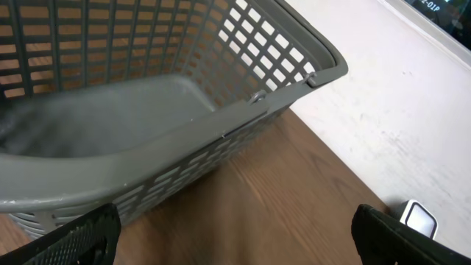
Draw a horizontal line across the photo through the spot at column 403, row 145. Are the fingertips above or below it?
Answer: Below
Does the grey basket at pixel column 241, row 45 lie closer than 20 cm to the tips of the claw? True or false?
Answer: False
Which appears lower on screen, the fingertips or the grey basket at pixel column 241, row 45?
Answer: The fingertips
